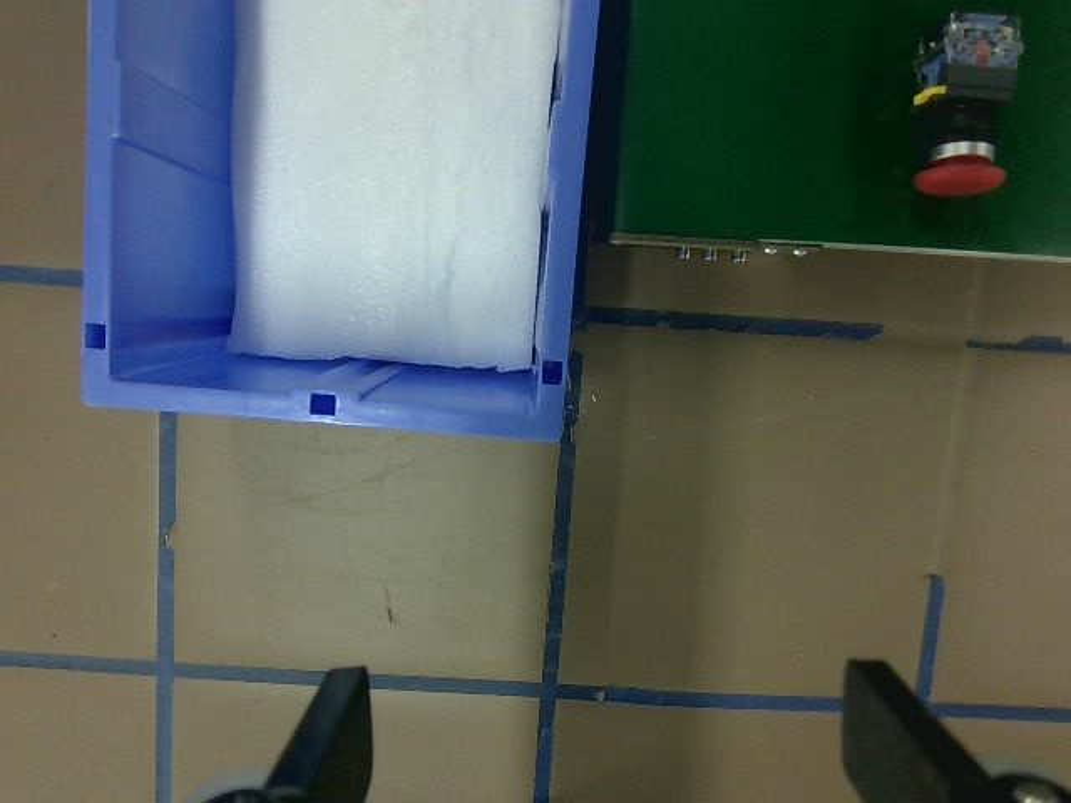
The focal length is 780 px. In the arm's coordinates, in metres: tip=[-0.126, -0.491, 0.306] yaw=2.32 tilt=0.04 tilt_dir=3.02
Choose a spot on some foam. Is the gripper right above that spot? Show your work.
Foam: pixel (389, 163)
Spot straight below the gripper: (548, 455)
Error right in the picture ≈ -0.084 m
Error up in the picture ≈ 0.167 m
Picture right, in the arm's axes = (cos(yaw), sin(yaw)) = (cos(2.32), sin(2.32)) = (-0.681, 0.732)
Picture up, in the arm's axes = (-sin(yaw), cos(yaw)) = (-0.732, -0.681)
Move = error right × picture right + error up × picture up = -0.084 × (-0.681, 0.732) + 0.167 × (-0.732, -0.681) = (-0.065, -0.175) m
Target = tip + move = (-0.126, -0.491) + (-0.065, -0.175) = (-0.191, -0.666) m
Length of the move = √((-0.065)² + (-0.175)²) = 0.187 m
Lined up (within 0.02 m)? 0.187 ≥ 0.02, so no
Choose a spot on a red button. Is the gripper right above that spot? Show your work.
Red button: pixel (958, 176)
Spot straight below the gripper: (548, 455)
Error right in the picture ≈ 0.194 m
Error up in the picture ≈ 0.144 m
Picture right, in the arm's axes = (cos(yaw), sin(yaw)) = (cos(2.32), sin(2.32)) = (-0.681, 0.732)
Picture up, in the arm's axes = (-sin(yaw), cos(yaw)) = (-0.732, -0.681)
Move = error right × picture right + error up × picture up = 0.194 × (-0.681, 0.732) + 0.144 × (-0.732, -0.681) = (-0.238, 0.044) m
Target = tip + move = (-0.126, -0.491) + (-0.238, 0.044) = (-0.364, -0.447) m
Length of the move = √((-0.238)² + 0.044²) = 0.242 m
Lined up (within 0.02 m)? 0.242 ≥ 0.02, so no
